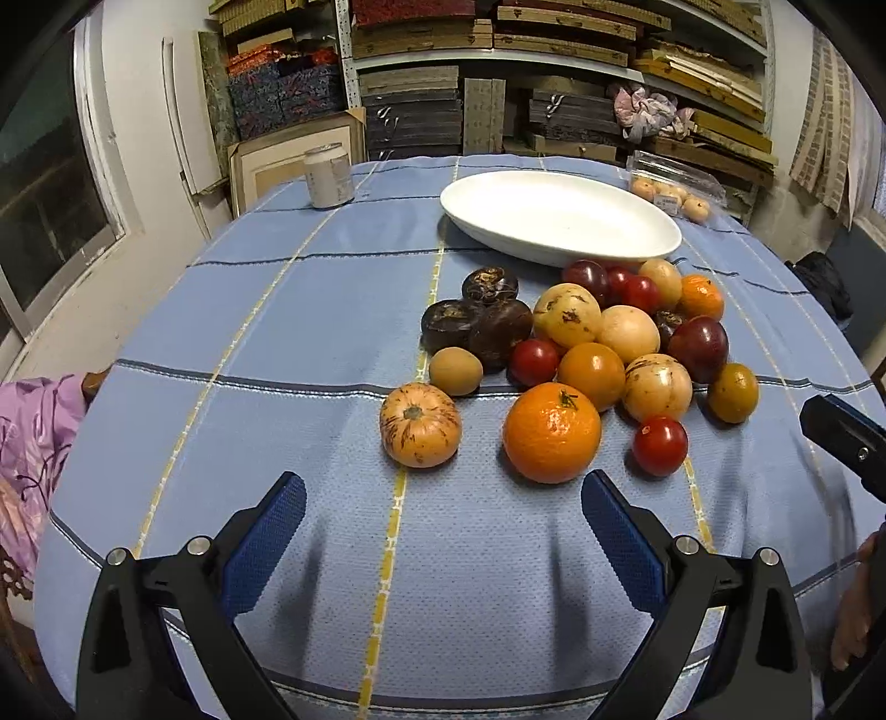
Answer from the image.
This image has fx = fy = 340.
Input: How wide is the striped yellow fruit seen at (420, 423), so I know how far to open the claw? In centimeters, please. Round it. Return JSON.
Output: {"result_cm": 4}
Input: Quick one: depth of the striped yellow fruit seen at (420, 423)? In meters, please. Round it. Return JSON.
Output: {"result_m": 0.15}
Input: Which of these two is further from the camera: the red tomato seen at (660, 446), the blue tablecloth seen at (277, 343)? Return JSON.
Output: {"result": "blue tablecloth"}
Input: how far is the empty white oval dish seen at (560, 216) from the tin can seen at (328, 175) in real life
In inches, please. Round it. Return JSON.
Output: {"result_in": 12}
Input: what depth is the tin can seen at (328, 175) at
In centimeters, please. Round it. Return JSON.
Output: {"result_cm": 38}
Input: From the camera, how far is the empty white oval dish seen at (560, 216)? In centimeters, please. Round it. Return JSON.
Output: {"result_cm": 35}
